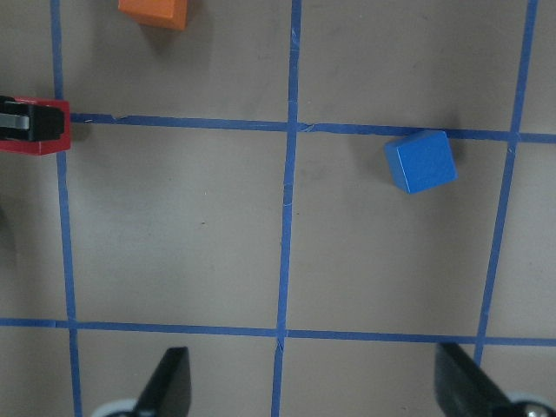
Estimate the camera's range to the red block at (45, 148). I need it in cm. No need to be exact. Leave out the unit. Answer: 36
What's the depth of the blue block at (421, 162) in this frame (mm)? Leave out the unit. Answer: 385
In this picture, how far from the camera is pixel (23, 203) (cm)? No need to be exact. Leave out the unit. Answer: 44
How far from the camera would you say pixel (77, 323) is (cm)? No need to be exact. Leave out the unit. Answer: 47
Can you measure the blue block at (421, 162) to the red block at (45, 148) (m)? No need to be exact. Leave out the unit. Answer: 0.35
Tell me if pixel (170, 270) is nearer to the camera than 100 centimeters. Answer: yes
